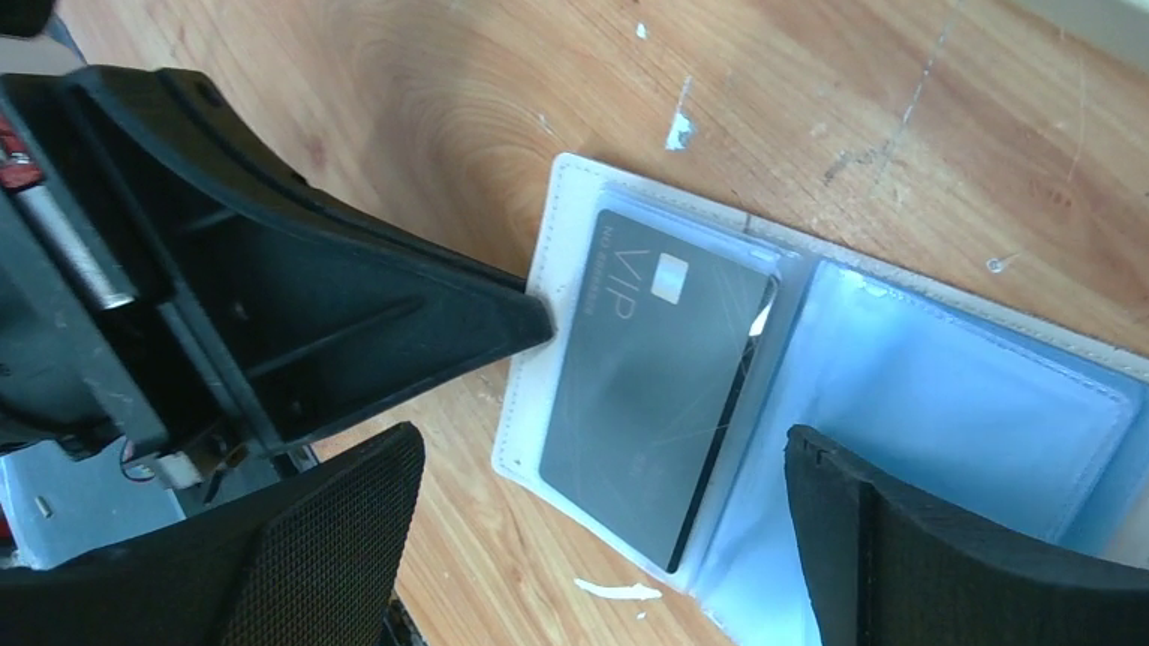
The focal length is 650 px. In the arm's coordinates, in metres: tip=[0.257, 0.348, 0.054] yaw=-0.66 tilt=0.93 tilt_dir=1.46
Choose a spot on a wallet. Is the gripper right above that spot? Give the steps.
Wallet: at (743, 333)
Spot straight below the gripper: (661, 421)
Gap right in the picture ≈ 0.024 m
Gap up in the picture ≈ 0.024 m
Picture right, in the arm's axes = (cos(yaw), sin(yaw)) = (cos(-0.66), sin(-0.66)) = (0.790, -0.613)
Picture up, in the arm's axes = (-sin(yaw), cos(yaw)) = (0.613, 0.790)
Move = gap right × picture right + gap up × picture up = 0.024 × (0.790, -0.613) + 0.024 × (0.613, 0.790) = (0.034, 0.004) m
Goal = tip + move = (0.257, 0.348) + (0.034, 0.004) = (0.291, 0.352) m
Length of the move = √(0.034² + 0.004²) = 0.034 m
Lined up (within 0.02 m)? 0.034 ≥ 0.02, so no
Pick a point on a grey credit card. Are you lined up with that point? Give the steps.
Grey credit card: at (673, 303)
Spot straight below the gripper: (661, 421)
Gap right in the picture ≈ 0.005 m
Gap up in the picture ≈ 0.031 m
Picture right, in the arm's axes = (cos(yaw), sin(yaw)) = (cos(-0.66), sin(-0.66)) = (0.790, -0.613)
Picture up, in the arm's axes = (-sin(yaw), cos(yaw)) = (0.613, 0.790)
Move = gap right × picture right + gap up × picture up = 0.005 × (0.790, -0.613) + 0.031 × (0.613, 0.790) = (0.023, 0.021) m
Goal = tip + move = (0.257, 0.348) + (0.023, 0.021) = (0.280, 0.369) m
Length of the move = √(0.023² + 0.021²) = 0.031 m
Lined up (within 0.02 m)? 0.031 ≥ 0.02, so no
